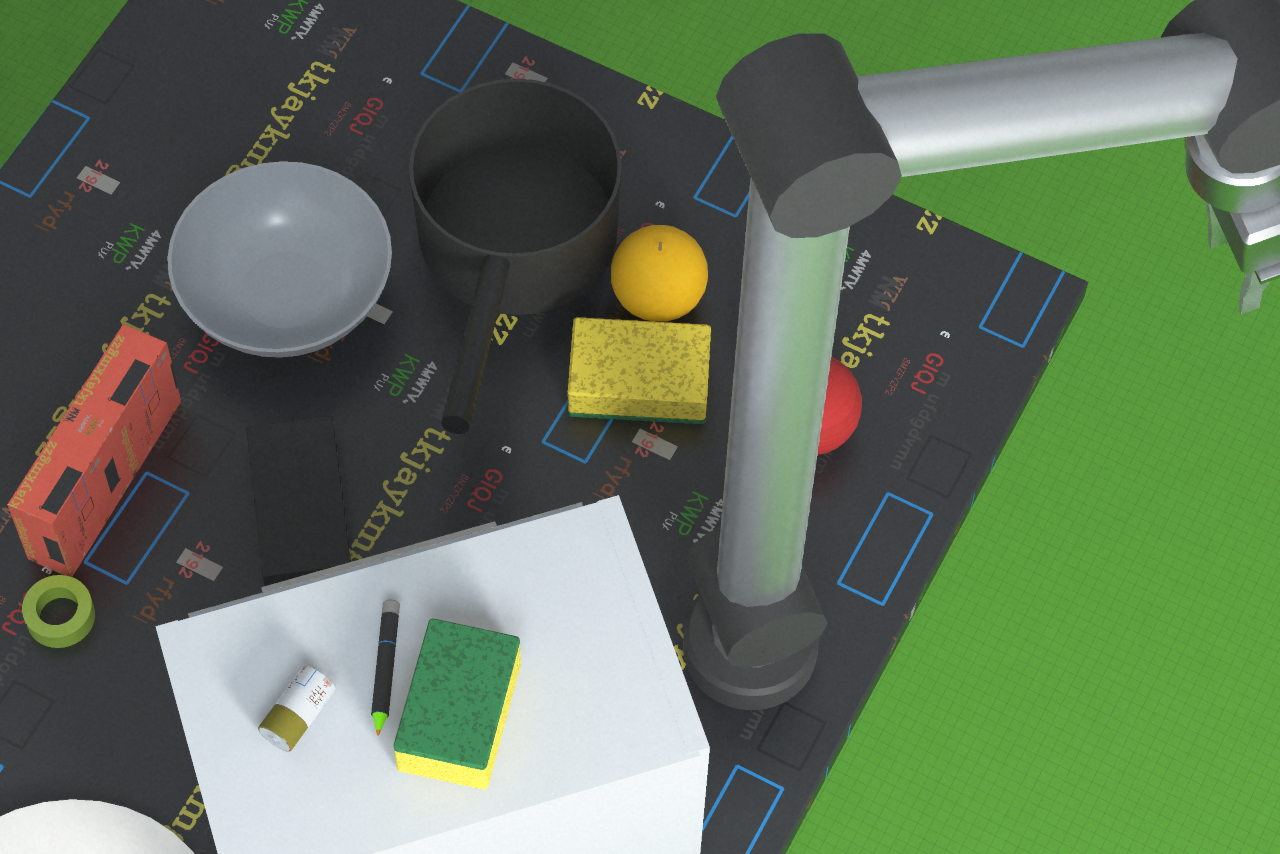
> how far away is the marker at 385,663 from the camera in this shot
1.95 m
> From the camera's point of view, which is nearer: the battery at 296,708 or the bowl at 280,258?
The battery
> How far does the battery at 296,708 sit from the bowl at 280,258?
0.65 m
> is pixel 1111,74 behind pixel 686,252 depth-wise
No
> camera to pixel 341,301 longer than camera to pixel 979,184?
No
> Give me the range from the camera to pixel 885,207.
2.52 m
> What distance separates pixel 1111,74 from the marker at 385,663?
0.60 m
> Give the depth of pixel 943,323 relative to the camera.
2.47 m
